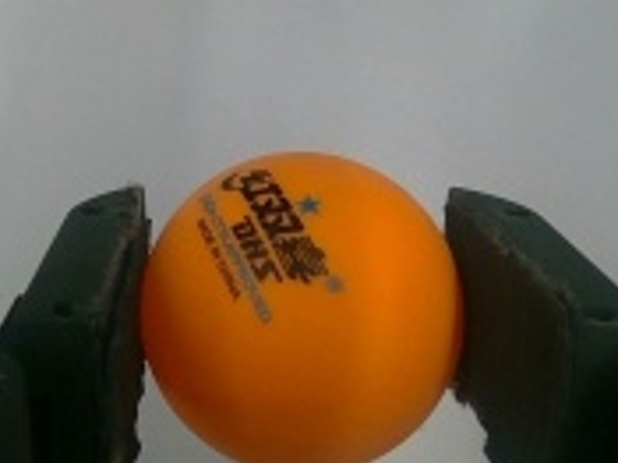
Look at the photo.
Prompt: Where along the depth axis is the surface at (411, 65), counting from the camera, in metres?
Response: 0.232 m

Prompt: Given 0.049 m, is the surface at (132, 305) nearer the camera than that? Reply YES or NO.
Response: NO

